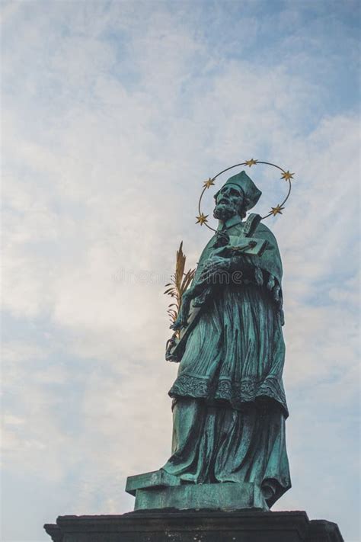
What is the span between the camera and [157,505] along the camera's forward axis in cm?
791

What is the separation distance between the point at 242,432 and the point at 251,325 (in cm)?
139

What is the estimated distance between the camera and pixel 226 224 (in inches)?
407

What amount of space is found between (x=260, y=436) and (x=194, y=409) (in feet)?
2.70

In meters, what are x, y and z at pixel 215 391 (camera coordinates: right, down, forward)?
(0.41, 1.41, 8.81)

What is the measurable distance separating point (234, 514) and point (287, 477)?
143 cm

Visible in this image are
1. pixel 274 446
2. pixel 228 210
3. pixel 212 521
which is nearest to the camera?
pixel 212 521

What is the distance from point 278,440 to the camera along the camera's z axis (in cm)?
855

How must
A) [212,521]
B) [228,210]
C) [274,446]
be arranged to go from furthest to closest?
[228,210], [274,446], [212,521]

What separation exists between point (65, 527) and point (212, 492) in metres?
1.54

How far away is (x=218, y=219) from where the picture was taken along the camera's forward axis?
34.1 ft

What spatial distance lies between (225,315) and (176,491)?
2.40 m

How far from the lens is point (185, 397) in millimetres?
8758

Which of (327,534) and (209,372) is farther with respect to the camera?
(209,372)

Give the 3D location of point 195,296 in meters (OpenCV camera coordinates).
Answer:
(0.19, 0.32, 9.67)

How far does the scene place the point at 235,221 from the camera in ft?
33.8

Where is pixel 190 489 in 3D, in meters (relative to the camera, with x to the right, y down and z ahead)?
(0.10, 2.29, 7.90)

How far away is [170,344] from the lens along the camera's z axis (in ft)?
32.2

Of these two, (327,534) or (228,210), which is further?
(228,210)

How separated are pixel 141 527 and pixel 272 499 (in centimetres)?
163

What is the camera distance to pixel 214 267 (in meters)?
9.41

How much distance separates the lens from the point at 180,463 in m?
8.46

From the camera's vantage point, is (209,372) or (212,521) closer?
(212,521)
